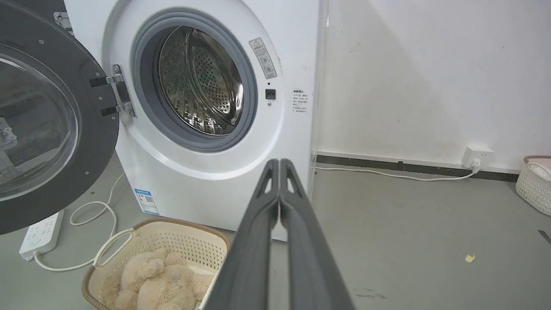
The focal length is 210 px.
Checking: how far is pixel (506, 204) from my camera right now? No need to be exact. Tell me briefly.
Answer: The camera sees pixel (506, 204) at a depth of 0.77 m.
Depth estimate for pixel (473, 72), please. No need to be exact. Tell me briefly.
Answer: In camera coordinates, pixel (473, 72) has a depth of 0.75 m.
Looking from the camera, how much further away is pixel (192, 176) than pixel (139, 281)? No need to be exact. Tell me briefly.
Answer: In this image, pixel (192, 176) is behind pixel (139, 281) by roughly 0.14 m.
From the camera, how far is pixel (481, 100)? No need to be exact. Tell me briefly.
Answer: Pixel (481, 100) appears at a camera distance of 0.79 m.
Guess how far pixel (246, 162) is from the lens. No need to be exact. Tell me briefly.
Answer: Pixel (246, 162) has a depth from the camera of 0.56 m.
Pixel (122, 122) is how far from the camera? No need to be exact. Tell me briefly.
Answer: From the lens, pixel (122, 122) is about 0.59 m away.
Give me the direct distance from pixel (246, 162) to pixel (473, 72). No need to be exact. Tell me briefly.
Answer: The direct distance between pixel (246, 162) and pixel (473, 72) works out to 0.91 m.
